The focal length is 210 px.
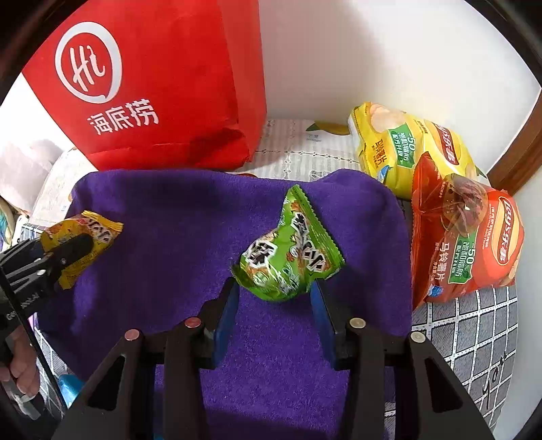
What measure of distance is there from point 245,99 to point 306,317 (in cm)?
17.0

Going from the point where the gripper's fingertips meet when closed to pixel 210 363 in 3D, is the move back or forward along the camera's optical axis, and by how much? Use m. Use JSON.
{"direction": "back", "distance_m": 0.068}

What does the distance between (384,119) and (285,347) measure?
21.6 centimetres

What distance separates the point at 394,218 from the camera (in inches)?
5.14

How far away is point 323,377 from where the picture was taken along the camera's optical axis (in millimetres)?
120

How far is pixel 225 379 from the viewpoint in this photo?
12.2cm

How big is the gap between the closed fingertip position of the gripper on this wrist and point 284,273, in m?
0.03

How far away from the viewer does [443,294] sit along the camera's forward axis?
12.1 centimetres

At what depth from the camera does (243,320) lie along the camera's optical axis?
0.464 feet

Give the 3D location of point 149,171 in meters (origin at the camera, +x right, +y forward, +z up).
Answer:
(-0.116, 0.162, 0.055)

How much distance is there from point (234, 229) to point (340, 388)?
0.488ft

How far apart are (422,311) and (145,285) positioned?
0.786 ft

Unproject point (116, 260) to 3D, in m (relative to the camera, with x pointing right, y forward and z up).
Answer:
(-0.154, 0.160, -0.029)

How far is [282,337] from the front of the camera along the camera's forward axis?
0.448 feet

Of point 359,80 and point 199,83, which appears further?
point 359,80

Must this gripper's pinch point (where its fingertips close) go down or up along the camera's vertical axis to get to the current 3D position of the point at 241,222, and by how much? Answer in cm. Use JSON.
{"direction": "up", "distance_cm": 4.3}

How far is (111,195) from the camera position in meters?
0.17

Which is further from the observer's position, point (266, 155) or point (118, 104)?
point (266, 155)

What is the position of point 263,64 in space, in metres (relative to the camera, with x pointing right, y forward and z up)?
(-0.013, 0.181, 0.188)

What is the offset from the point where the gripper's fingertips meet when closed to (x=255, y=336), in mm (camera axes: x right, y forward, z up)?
(-15, 7, -40)

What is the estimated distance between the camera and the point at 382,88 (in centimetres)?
18.5

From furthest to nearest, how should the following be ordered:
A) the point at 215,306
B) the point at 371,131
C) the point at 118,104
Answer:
1. the point at 371,131
2. the point at 118,104
3. the point at 215,306

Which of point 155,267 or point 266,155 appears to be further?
point 266,155

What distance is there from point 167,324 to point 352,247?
0.15 metres

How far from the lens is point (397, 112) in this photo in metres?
0.16

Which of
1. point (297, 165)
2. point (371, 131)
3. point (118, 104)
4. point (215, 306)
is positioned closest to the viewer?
point (215, 306)

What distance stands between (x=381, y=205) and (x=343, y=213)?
0.096 feet
